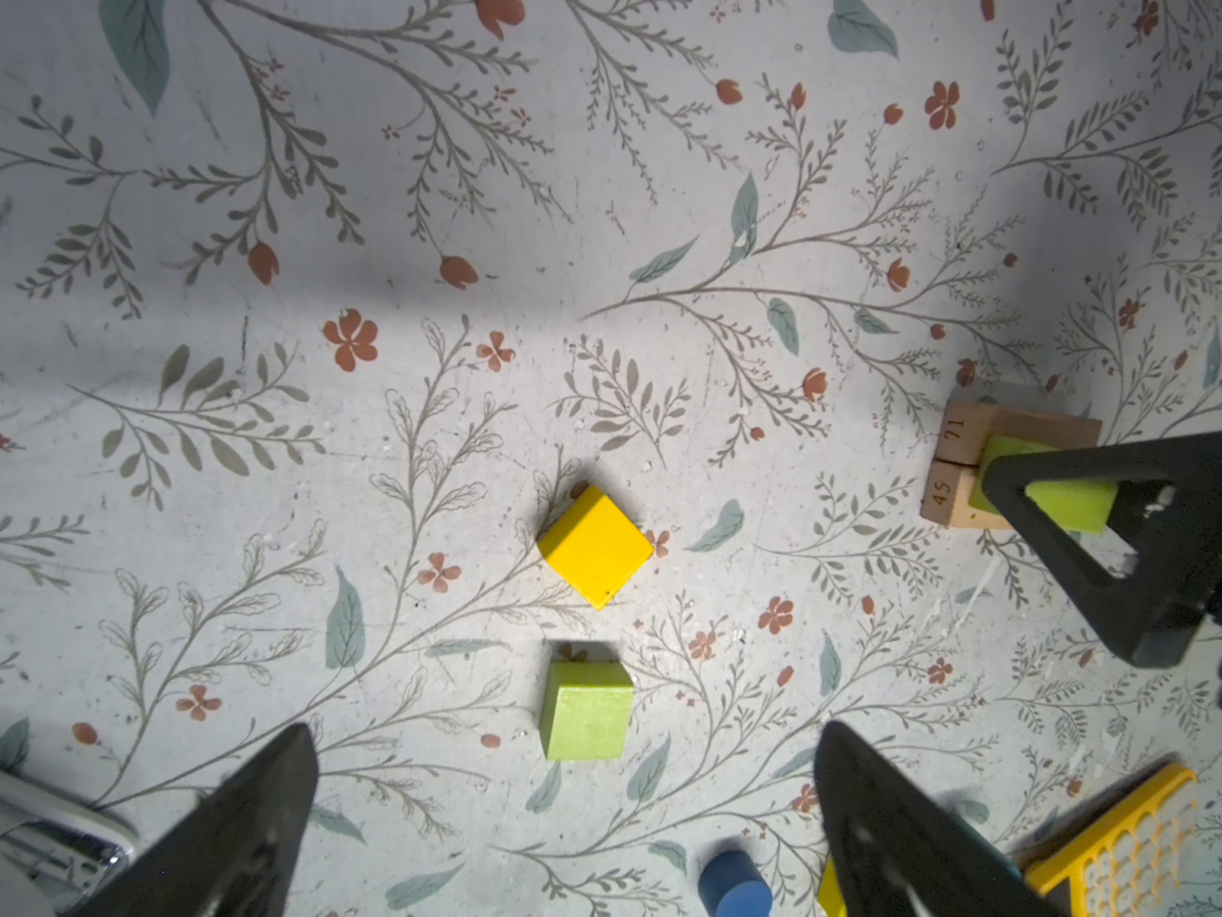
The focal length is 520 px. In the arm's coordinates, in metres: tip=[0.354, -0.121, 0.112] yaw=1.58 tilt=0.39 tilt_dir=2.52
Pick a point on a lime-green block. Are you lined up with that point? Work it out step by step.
Lime-green block: at (591, 689)
Where the gripper would land: (495, 563)
Error right in the picture ≈ 0.034 m
Error up in the picture ≈ -0.044 m
Picture right, in the arm's axes = (cos(yaw), sin(yaw)) = (cos(1.58), sin(1.58)) = (-0.009, 1.000)
Picture up, in the arm's axes = (-sin(yaw), cos(yaw)) = (-1.000, -0.009)
Move = error right · picture right + error up · picture up = 0.034 · (-0.009, 1.000) + (-0.044) · (-1.000, -0.009) = (0.044, 0.034) m
New position = tip + move = (0.354, -0.121) + (0.044, 0.034) = (0.398, -0.087) m
Length of the move = √(0.044² + 0.034²) = 0.056 m
Lined up (within 0.02 m)? 0.056 ≥ 0.02, so no
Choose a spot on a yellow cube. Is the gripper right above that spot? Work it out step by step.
Yellow cube: at (596, 549)
Where the gripper would land: (495, 563)
Error right in the picture ≈ 0.034 m
Error up in the picture ≈ 0.008 m
Picture right, in the arm's axes = (cos(yaw), sin(yaw)) = (cos(1.58), sin(1.58)) = (-0.009, 1.000)
Picture up, in the arm's axes = (-sin(yaw), cos(yaw)) = (-1.000, -0.009)
Move = error right · picture right + error up · picture up = 0.034 · (-0.009, 1.000) + 0.008 · (-1.000, -0.009) = (-0.008, 0.034) m
New position = tip + move = (0.354, -0.121) + (-0.008, 0.034) = (0.346, -0.087) m
Length of the move = √((-0.008)² + 0.034²) = 0.035 m
Lined up (within 0.02 m)? 0.035 ≥ 0.02, so no
